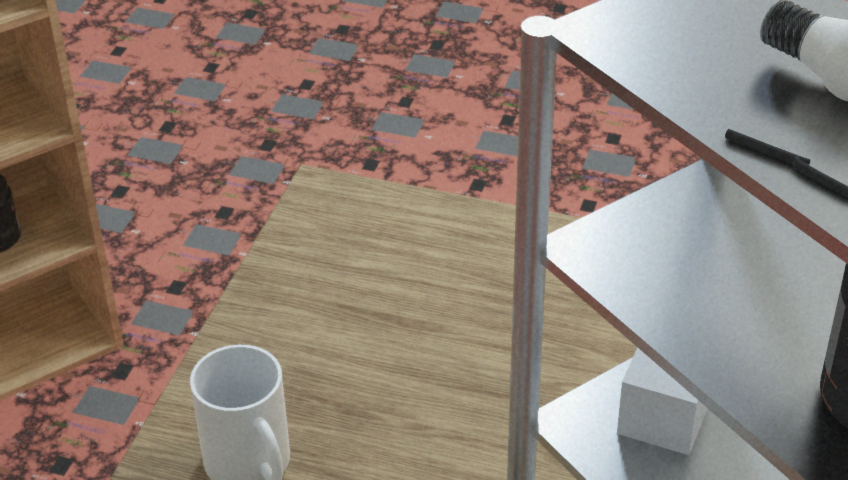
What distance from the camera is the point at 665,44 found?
833 mm

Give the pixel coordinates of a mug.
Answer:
(246,429)

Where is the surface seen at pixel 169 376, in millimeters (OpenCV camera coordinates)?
(-412, 221, 2509)

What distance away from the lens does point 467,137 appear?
2.98 metres

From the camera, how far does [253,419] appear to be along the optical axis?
136.9cm

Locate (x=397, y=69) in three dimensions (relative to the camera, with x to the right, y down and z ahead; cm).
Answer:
(-5.4, -34.7, 315.6)

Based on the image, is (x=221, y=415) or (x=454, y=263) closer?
(x=221, y=415)

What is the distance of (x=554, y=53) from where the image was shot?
852 mm

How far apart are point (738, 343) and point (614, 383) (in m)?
0.20

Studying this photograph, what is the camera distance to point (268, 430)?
1.36m

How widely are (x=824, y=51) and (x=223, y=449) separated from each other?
2.553ft

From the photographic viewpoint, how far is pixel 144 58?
3198mm

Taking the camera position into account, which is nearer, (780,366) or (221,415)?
(780,366)

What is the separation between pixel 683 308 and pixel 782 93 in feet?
0.53

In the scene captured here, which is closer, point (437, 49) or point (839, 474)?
point (839, 474)

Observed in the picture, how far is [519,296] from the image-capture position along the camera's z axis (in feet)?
3.18

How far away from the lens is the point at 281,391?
1.39 meters

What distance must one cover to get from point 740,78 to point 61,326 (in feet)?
6.39
